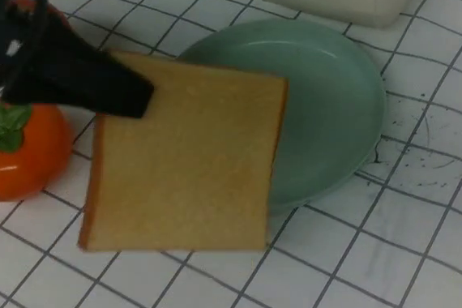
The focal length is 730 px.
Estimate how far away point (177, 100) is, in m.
0.43
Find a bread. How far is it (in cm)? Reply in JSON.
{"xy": [182, 164], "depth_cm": 43.4}
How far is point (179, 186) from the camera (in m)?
0.43
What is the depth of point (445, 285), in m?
0.48
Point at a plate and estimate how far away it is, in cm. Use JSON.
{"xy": [293, 49], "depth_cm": 61.8}
